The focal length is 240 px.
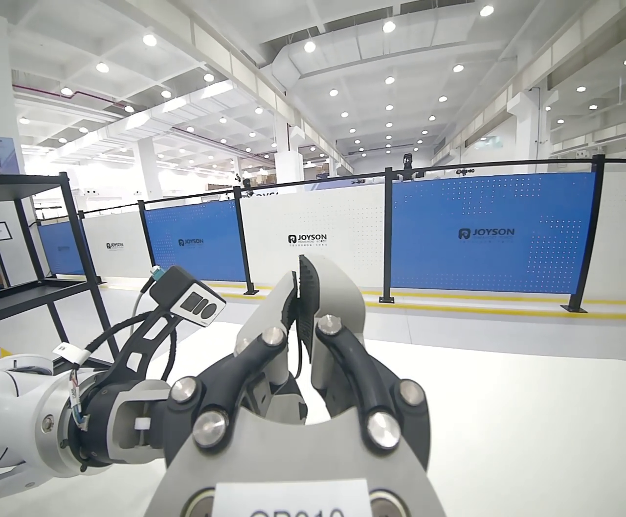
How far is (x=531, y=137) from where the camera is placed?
11.526ft

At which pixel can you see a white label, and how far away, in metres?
(293,500), 0.045 metres

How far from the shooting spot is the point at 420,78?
4.17m

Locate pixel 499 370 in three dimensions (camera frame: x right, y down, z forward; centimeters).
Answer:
(38.1, 21.2, 43.3)

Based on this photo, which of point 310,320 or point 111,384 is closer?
point 310,320

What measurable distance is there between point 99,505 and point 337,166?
7.05 m

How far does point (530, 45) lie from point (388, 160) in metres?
3.87

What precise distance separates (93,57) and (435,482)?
5.10 m

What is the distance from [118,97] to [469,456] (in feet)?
19.33

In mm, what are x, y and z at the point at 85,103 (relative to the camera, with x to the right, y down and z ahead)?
(-3771, -2766, 3886)

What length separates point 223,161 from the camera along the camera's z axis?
250.06 inches

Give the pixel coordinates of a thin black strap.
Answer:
(300, 359)

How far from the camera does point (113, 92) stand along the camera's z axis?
12.479 feet

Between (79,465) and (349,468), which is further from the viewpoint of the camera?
(79,465)

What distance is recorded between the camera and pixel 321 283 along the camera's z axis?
0.10m

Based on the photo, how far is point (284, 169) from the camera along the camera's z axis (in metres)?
4.98

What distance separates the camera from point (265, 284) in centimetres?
273.3

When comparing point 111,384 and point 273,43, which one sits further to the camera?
point 273,43

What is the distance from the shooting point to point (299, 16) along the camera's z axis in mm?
2821
